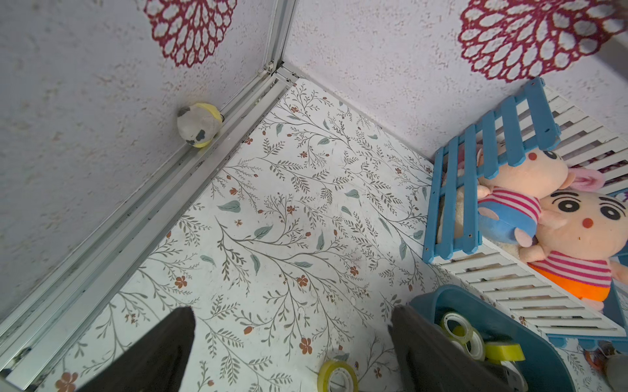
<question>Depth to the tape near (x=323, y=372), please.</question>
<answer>27.3cm.</answer>
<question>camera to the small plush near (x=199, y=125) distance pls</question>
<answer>34.6cm.</answer>
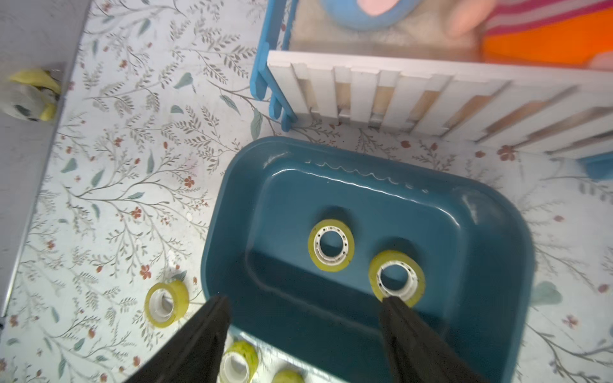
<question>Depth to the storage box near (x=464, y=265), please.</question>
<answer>20.4cm.</answer>
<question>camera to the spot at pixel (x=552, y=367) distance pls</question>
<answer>18.9cm.</answer>
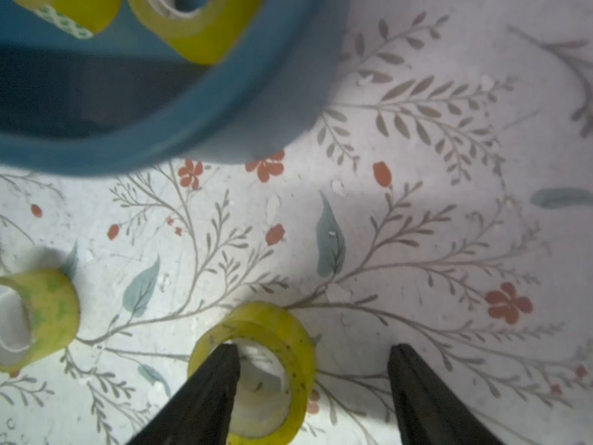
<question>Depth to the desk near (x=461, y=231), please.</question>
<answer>8.9cm.</answer>
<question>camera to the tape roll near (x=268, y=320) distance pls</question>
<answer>9.8cm.</answer>
